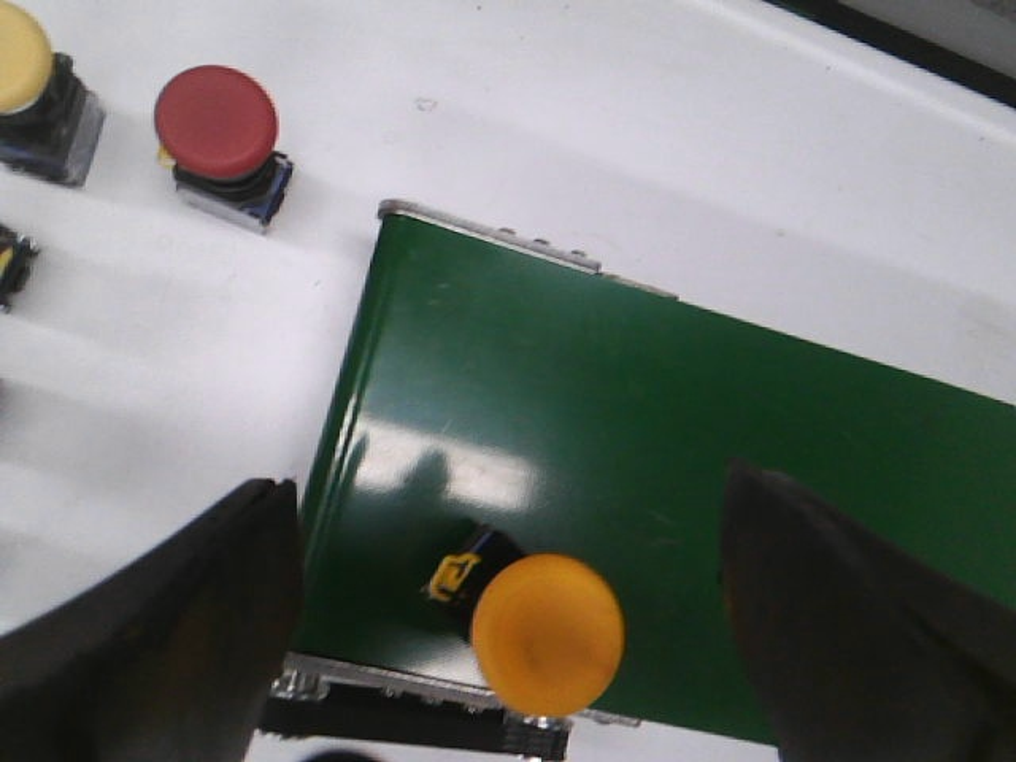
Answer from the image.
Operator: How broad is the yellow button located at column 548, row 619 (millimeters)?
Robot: 41 millimeters
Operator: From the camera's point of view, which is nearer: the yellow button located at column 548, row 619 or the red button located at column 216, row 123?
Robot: the yellow button
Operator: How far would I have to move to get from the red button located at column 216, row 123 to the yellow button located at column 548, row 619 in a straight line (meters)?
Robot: 0.185 meters
